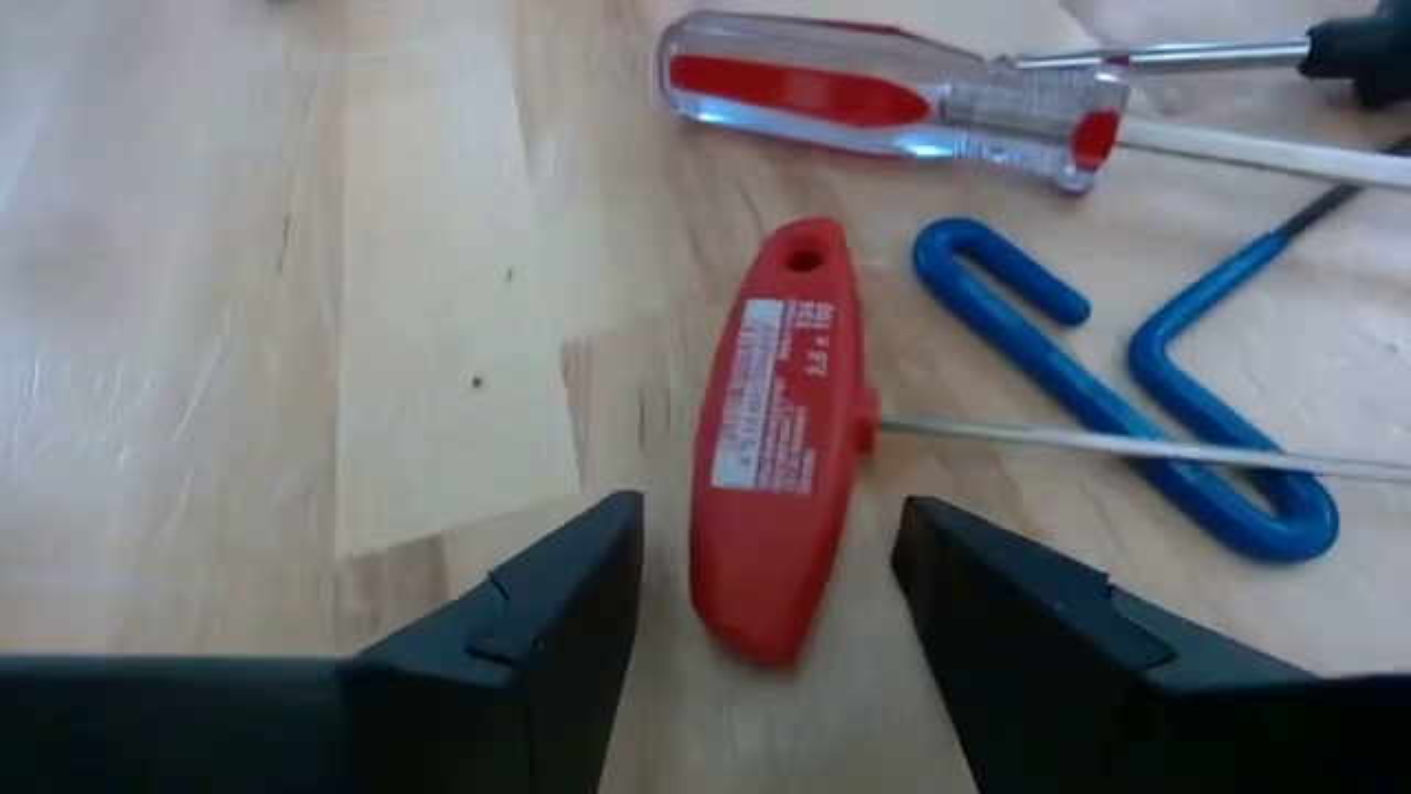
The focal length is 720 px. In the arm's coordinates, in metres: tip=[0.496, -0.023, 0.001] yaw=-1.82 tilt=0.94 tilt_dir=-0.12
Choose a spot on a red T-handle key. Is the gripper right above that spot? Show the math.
Red T-handle key: pixel (770, 468)
Spot straight below the gripper: (776, 531)
Offset right in the picture ≈ 0.000 m
Offset up in the picture ≈ 0.002 m
Picture right, in the arm's axes = (cos(yaw), sin(yaw)) = (cos(-1.82), sin(-1.82)) = (-0.247, -0.969)
Picture up, in the arm's axes = (-sin(yaw), cos(yaw)) = (0.969, -0.247)
Move = offset right × picture right + offset up × picture up = 0.000 × (-0.247, -0.969) + 0.002 × (0.969, -0.247) = (0.002, 0.000) m
Target = tip + move = (0.496, -0.023) + (0.002, 0.000) = (0.498, -0.023) m
Distance to move = √(0.002² + 0.000²) = 0.002 m
Lined up (within 0.02 m)? 0.002 < 0.02, so yes
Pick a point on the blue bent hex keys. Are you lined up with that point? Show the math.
Blue bent hex keys: pixel (1096, 391)
Spot straight below the gripper: (776, 531)
Offset right in the picture ≈ 0.051 m
Offset up in the picture ≈ 0.019 m
Picture right, in the arm's axes = (cos(yaw), sin(yaw)) = (cos(-1.82), sin(-1.82)) = (-0.247, -0.969)
Picture up, in the arm's axes = (-sin(yaw), cos(yaw)) = (0.969, -0.247)
Move = offset right × picture right + offset up × picture up = 0.051 × (-0.247, -0.969) + 0.019 × (0.969, -0.247) = (0.006, -0.054) m
Target = tip + move = (0.496, -0.023) + (0.006, -0.054) = (0.502, -0.077) m
Distance to move = √(0.006² + (-0.054)²) = 0.054 m
Lined up (within 0.02 m)? 0.054 ≥ 0.02, so no
